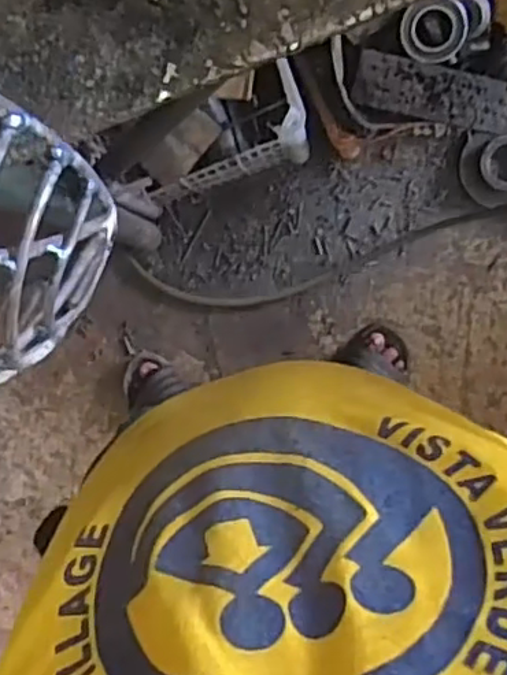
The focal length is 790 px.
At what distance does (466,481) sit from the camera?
295 millimetres

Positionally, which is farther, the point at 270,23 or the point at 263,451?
the point at 270,23

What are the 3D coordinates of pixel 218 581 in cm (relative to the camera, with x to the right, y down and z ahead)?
(-1.2, 8.1, 26.5)

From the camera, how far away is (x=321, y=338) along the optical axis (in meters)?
1.304

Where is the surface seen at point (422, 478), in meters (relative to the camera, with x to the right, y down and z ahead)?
(0.064, 0.053, 0.301)

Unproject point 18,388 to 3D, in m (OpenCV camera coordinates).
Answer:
(-0.403, 0.087, 1.353)

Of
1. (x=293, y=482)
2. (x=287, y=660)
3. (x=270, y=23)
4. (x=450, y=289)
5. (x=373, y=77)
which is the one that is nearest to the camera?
(x=287, y=660)

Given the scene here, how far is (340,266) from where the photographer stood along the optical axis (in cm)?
128.8

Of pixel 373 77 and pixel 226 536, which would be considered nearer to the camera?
pixel 226 536

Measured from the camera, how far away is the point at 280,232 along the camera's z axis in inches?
50.90

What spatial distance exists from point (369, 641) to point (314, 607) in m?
0.024

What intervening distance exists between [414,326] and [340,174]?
0.273m

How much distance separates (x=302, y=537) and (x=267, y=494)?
0.025m

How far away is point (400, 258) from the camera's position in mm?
1284

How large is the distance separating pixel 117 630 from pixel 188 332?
1.072 metres

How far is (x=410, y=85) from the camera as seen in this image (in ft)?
3.509

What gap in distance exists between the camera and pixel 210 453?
32.5 cm

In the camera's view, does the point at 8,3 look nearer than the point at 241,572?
No

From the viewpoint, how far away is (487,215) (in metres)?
1.259

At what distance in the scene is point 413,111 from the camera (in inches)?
42.47

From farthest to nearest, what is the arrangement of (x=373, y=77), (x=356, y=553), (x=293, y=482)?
(x=373, y=77) > (x=293, y=482) > (x=356, y=553)

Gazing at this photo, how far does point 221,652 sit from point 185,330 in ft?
3.637

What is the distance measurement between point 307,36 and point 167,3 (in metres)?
0.077
